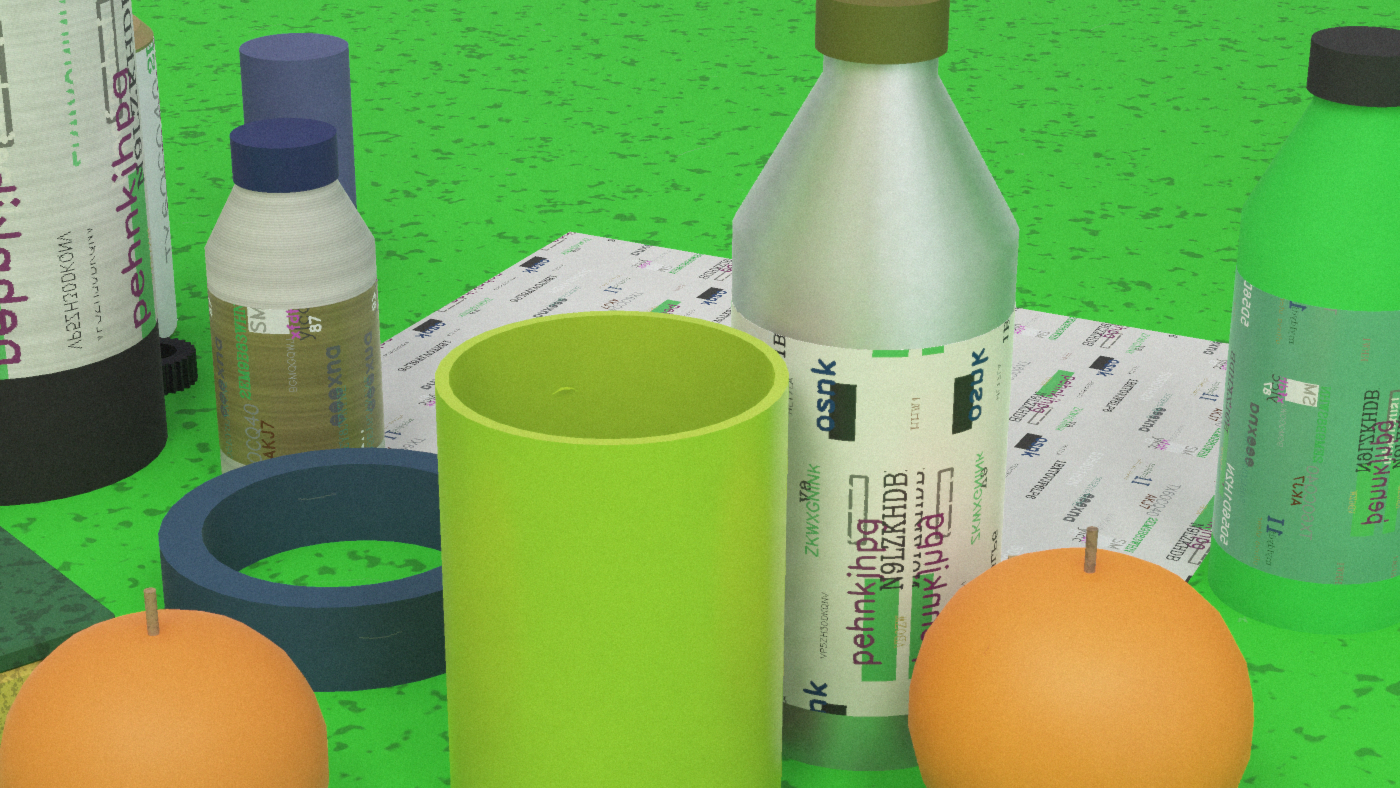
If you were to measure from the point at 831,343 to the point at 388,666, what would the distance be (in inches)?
6.07

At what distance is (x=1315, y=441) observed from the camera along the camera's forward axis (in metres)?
0.642

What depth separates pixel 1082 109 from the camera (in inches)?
44.11

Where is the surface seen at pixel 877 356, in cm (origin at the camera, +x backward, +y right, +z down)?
(-55.6, 4.0, -0.8)

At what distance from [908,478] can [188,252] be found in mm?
447

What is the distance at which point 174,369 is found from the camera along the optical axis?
810mm

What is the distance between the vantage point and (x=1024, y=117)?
1108 mm

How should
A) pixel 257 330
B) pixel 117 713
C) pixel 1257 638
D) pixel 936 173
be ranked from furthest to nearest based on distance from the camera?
pixel 257 330 > pixel 1257 638 > pixel 936 173 > pixel 117 713

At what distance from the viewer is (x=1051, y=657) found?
1.714 feet

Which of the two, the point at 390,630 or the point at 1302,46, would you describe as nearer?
the point at 390,630

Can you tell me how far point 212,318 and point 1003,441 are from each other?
24.9 cm

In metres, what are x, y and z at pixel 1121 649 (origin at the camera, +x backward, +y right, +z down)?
(-0.522, 0.088, 0.053)

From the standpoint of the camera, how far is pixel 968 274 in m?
0.555

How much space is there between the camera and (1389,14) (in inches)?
50.55

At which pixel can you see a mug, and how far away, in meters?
(613, 553), 0.514 meters

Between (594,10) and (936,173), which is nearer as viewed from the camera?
(936,173)

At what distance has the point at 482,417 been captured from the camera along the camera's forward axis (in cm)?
51.7

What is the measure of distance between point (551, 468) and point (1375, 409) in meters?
0.241
